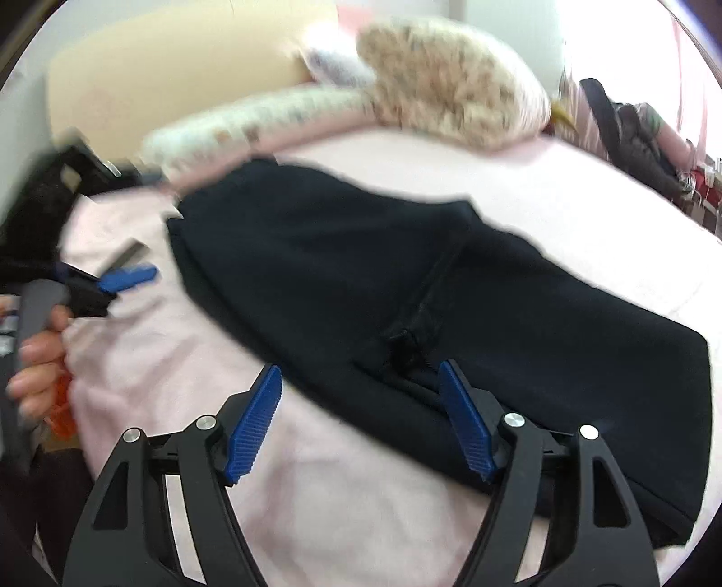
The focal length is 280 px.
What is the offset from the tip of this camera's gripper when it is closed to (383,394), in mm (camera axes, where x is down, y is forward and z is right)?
(18, 14, 11)

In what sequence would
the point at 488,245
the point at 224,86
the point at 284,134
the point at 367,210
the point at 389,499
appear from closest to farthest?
the point at 389,499
the point at 488,245
the point at 367,210
the point at 284,134
the point at 224,86

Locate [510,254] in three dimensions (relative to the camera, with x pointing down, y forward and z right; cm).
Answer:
(-3.6, 22.5, 13.6)

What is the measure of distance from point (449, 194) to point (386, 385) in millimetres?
315

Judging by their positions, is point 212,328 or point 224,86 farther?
point 224,86

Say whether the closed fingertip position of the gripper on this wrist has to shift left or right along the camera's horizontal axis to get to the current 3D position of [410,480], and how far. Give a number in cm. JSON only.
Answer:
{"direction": "right", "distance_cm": 2.4}

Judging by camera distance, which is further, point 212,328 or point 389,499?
point 212,328

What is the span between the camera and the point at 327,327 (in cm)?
18.7

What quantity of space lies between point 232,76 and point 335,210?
848 mm

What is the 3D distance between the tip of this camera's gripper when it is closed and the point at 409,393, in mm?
36

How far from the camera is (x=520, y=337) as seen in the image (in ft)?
0.563

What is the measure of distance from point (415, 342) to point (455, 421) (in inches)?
3.37

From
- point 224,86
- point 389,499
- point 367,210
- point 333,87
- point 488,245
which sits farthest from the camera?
point 333,87

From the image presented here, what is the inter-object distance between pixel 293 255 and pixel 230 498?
0.616ft

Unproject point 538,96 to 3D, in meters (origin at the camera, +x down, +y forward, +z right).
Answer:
(-0.607, 0.562, 0.545)

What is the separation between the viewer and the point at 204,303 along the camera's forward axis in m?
0.214

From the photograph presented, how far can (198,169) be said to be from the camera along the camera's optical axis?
0.399 m

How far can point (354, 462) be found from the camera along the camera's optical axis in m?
0.127

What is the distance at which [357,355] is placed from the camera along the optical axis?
0.561 ft

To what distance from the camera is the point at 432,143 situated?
23.07 inches

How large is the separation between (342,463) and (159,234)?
372mm

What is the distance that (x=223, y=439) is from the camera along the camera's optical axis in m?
0.067

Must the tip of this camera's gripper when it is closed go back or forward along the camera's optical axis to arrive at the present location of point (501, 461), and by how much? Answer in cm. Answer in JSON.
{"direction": "back", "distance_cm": 7.1}

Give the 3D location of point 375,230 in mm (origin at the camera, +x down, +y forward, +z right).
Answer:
(-58, 249, 14)

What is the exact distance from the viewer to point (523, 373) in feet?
0.517

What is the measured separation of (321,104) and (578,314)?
0.659m

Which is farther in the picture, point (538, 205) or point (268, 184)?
point (538, 205)
